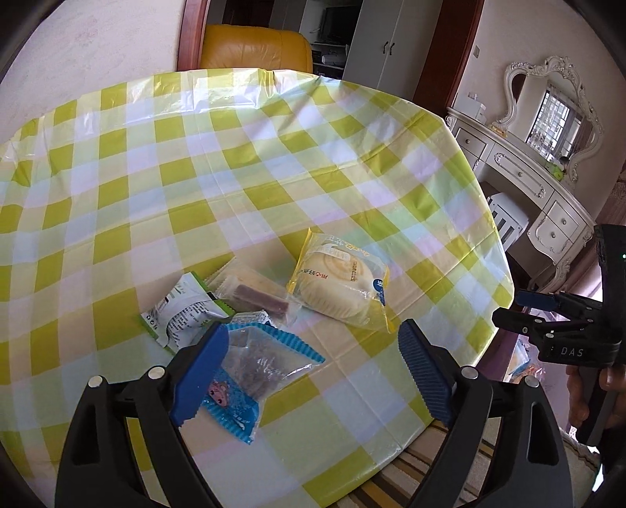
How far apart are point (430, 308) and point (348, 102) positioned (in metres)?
0.466

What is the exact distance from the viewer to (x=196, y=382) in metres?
0.075

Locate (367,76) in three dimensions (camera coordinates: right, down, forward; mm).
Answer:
(472, -1636, 1650)

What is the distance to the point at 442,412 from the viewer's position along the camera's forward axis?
2.37 inches

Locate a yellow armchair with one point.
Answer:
(254,50)

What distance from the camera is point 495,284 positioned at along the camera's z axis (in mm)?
311

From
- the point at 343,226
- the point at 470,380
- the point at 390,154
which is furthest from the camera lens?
the point at 390,154

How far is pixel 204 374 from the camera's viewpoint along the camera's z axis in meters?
0.081

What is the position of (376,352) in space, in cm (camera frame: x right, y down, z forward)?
(5.7, 8.5, 20.5)

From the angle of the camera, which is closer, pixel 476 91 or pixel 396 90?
pixel 476 91

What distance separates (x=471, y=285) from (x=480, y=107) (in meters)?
1.520

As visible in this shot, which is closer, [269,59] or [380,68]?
[269,59]

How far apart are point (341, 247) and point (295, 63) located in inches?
56.95

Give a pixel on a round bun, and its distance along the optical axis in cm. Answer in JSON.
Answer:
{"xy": [340, 281], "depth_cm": 19.1}

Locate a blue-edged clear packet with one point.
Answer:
[254,367]

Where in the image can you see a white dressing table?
(548, 187)

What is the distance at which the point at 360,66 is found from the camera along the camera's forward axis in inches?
64.77

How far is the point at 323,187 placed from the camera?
0.367 m

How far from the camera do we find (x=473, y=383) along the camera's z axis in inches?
2.39

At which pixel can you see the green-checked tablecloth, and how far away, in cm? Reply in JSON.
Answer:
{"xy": [274, 164], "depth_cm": 37.8}

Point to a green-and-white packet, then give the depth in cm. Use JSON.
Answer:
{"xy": [183, 313], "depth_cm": 16.3}

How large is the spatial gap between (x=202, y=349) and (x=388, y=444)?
0.168 meters

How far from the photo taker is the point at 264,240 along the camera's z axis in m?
0.272
